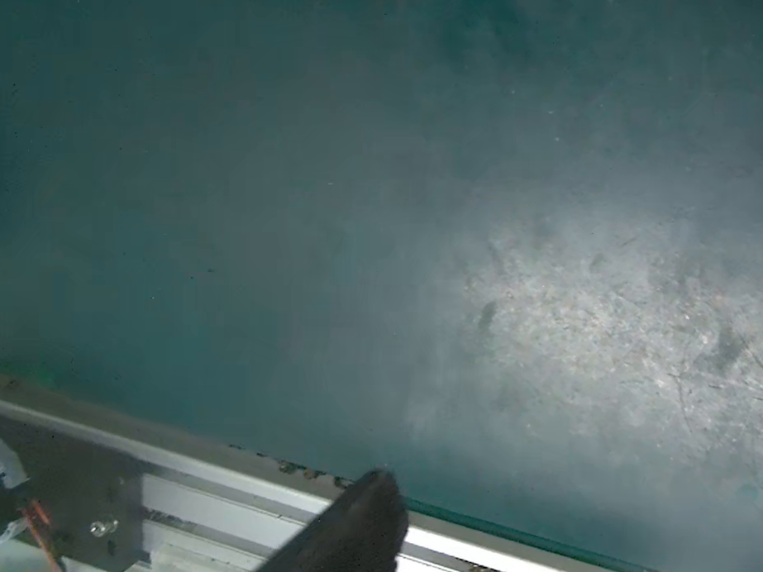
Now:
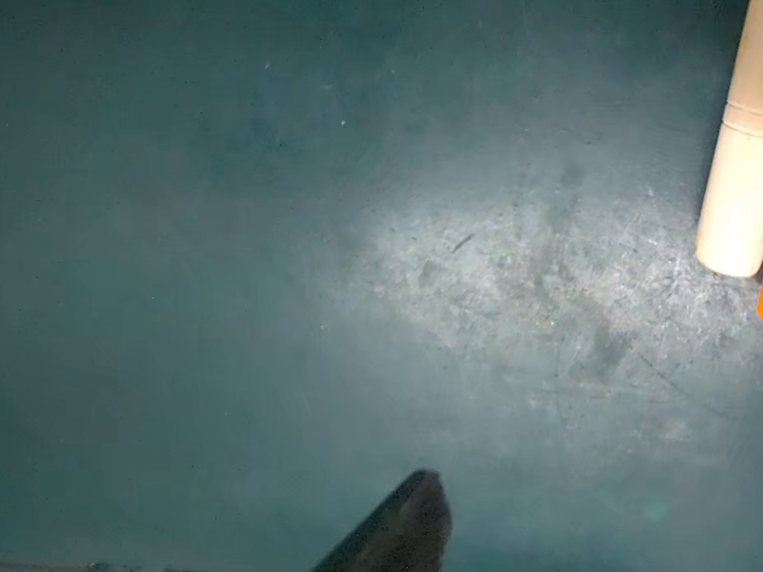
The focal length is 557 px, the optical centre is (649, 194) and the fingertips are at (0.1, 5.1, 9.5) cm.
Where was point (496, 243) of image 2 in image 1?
[654, 246]
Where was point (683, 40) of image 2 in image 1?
out of view
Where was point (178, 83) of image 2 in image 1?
[448, 98]
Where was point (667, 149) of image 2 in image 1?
out of view
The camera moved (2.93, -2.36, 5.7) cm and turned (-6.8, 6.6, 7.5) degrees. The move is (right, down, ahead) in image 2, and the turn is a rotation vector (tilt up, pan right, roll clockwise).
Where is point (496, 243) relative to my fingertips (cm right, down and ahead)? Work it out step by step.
Same point in image 1: (654, 246)
Lens distortion: small
Corrected for the turn = (654, 246) rotated by (6.8, -6.6, -7.5) degrees = (592, 183)
Disparity in x = 592 - 496 = 96 px
Pixels from centre = 592 - 649 = -57 px
Depth = (focal length × move right - pixels from centre × move ahead) / disparity = (557 × 2.93 - (-57) × 5.7) / 96 = (1632.01 - (-324.9)) / 96 = 1956.91 / 96 = 20.4 cm
Right of the camera = (x - centre x) × depth / focal length = (496 - 649) × 20.4 / 557 = -5.6 cm
Down from the camera = (y - centre y) × depth / focal length = (243 - 194) × 20.4 / 557 = 1.8 cm
Offset = (right, down, depth) - fingertips = (-5.6, 1.8, 20.4) - (0.1, 5.1, 9.5) = (-5.7, -3.3, 10.9) cm
Would the fingertips close on that exact spot? no
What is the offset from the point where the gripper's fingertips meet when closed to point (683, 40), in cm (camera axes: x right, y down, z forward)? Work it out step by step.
Same point in image 1: out of view, so can't triangulate
Estimated depth ≈ 18.3 cm
Right of the camera ≈ 1.1 cm
Down from the camera ≈ -4.7 cm
Offset = (right, down, depth) - fingertips = (1.1, -4.7, 18.3) - (0.1, 5.1, 9.5) = (1.0, -9.8, 8.8) cm
Would the fingertips close on that exact spot? no
